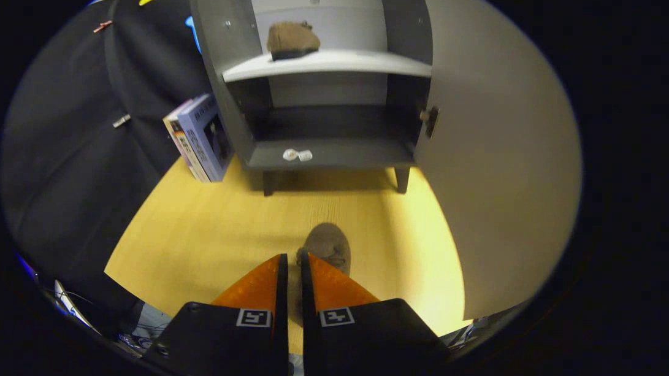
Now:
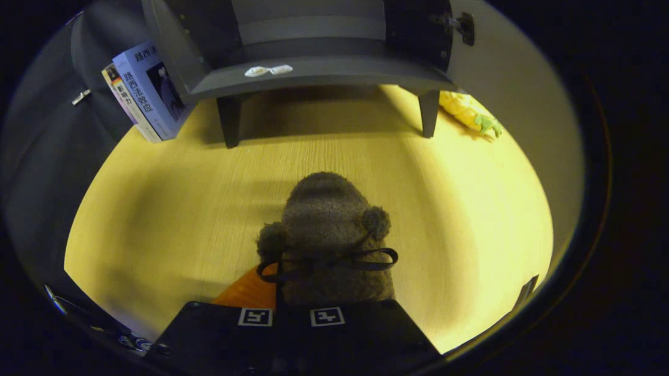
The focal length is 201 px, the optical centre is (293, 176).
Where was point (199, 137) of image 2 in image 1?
[241, 183]
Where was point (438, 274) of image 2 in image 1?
[391, 282]
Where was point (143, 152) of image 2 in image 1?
[194, 188]
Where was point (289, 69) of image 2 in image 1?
[310, 155]
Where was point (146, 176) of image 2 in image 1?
[201, 209]
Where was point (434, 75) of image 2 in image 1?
[406, 155]
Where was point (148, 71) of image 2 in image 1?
[204, 128]
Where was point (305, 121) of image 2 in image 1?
[318, 181]
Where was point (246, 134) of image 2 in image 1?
[278, 186]
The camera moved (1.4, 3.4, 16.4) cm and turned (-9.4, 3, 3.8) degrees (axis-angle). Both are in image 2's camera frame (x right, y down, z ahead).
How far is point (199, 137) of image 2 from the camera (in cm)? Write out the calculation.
In image 1: (241, 183)
Lens distortion: too large to triangulate
Estimated depth ≈ 32.4 cm
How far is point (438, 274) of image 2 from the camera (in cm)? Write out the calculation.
In image 1: (391, 282)
Lens distortion: too large to triangulate
Estimated depth ≈ 14.1 cm
